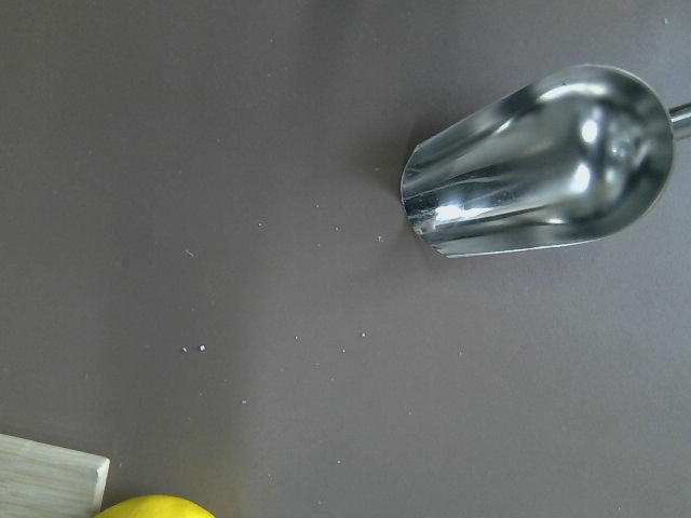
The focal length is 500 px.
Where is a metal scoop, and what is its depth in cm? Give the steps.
Position in the image: (550, 162)
Endpoints: (517, 90), (584, 242)
Size in the image = sqrt((584 - 517)^2 + (242 - 90)^2) = 166 px
Actual size: about 9.6 cm
Distance from the camera = focal length * actual size / size in the image = 500 * 9.6 / 166 = 28.9 cm
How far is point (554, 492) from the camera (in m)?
0.343
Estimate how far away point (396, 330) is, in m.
0.325
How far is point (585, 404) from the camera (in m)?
0.338
